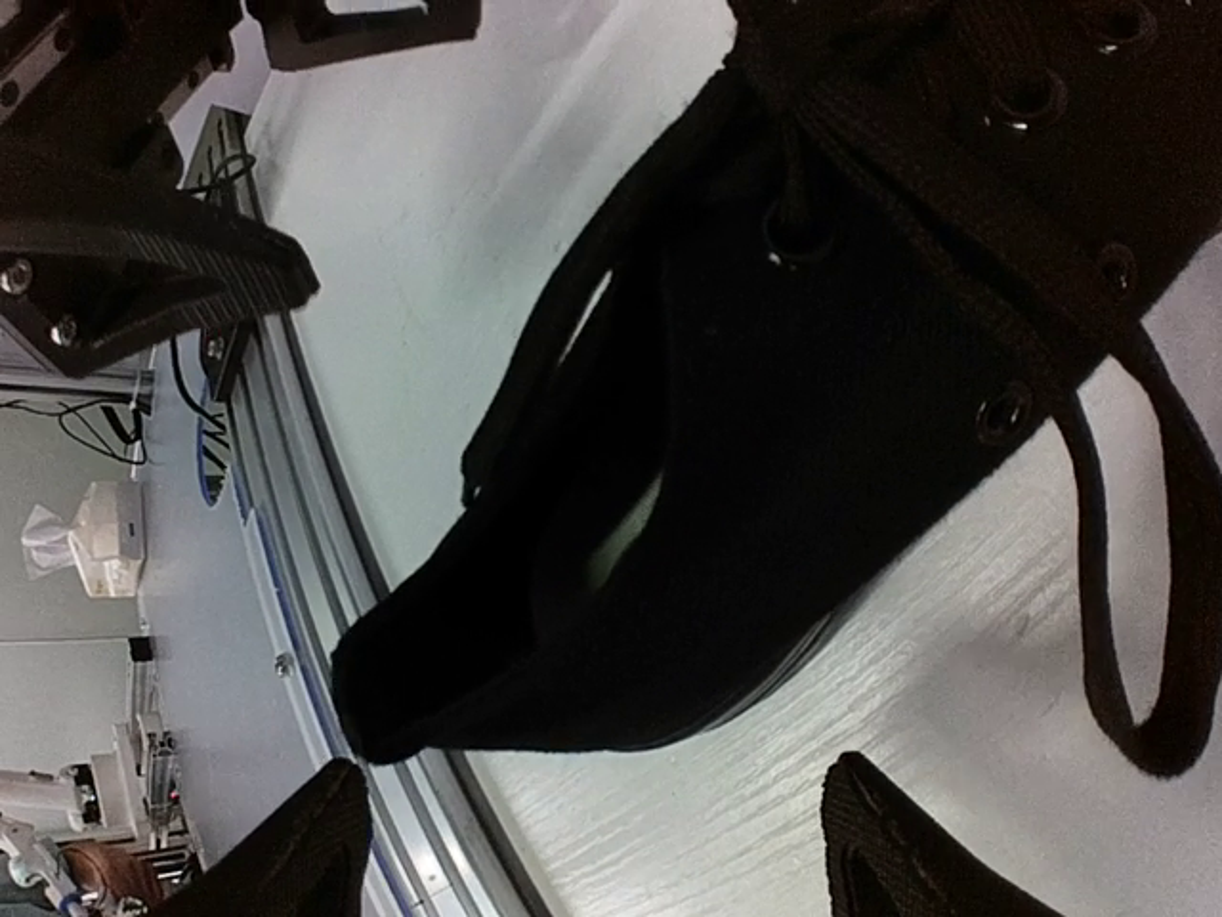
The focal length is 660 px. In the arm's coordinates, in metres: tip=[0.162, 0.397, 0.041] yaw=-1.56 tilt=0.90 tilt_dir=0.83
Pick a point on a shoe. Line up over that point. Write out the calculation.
Shoe: pixel (923, 209)
Where the gripper would land: (761, 719)
Error right in the picture ≈ 0.052 m
Error up in the picture ≈ 0.072 m
Picture right, in the arm's axes = (cos(yaw), sin(yaw)) = (cos(-1.56), sin(-1.56)) = (0.011, -1.000)
Picture up, in the arm's axes = (-sin(yaw), cos(yaw)) = (1.000, 0.011)
Move = error right · picture right + error up · picture up = 0.052 · (0.011, -1.000) + 0.072 · (1.000, 0.011) = (0.073, -0.051) m
Goal = tip + move = (0.162, 0.397) + (0.073, -0.051) = (0.235, 0.346) m
Length of the move = √(0.073² + (-0.051)²) = 0.089 m
Lined up already (within 0.02 m)? 0.089 ≥ 0.02, so no
